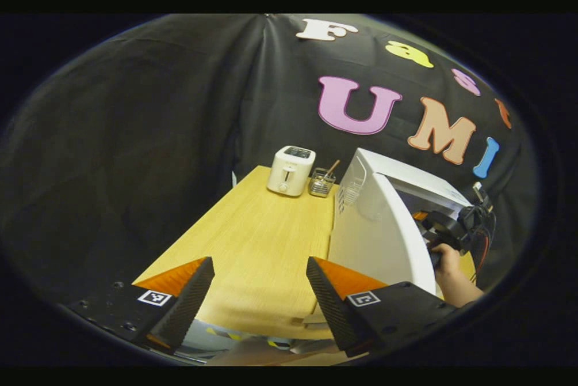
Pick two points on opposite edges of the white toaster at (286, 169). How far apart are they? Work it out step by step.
Actual size ≈ 13.1 cm
Edges: (271, 165), (308, 176)
Apparent size = √((308 - 271)² + (176 - 165)²) = 39 px
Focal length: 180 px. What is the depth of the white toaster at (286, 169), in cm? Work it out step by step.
Distance = focal length × actual size / apparent size = 180 × 13.1 / 39 = 60.5 cm
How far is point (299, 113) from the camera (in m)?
0.69
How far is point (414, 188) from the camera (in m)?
0.31
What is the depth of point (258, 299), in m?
0.30
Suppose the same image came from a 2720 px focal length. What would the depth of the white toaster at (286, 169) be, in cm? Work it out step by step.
Distance = focal length × actual size / apparent size = 2720 × 13.1 / 39 = 913.6 cm
